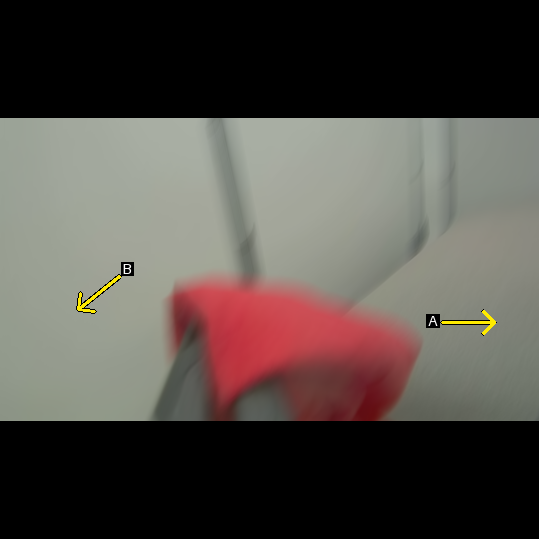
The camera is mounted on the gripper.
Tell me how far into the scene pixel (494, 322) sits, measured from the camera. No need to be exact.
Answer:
49 cm
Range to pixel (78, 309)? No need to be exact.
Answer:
47 cm
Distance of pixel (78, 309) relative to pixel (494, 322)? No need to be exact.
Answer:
67 cm
